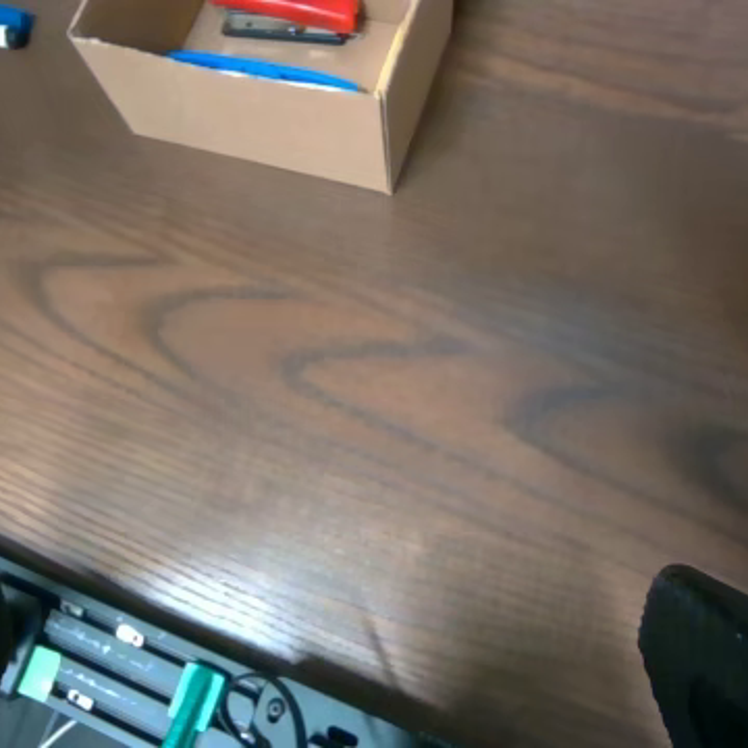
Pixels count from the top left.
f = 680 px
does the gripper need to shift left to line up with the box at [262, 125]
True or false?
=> True
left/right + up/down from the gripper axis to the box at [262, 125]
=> 1.4 inches to the left, 1.5 inches up
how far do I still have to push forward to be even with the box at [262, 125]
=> 14.1 inches
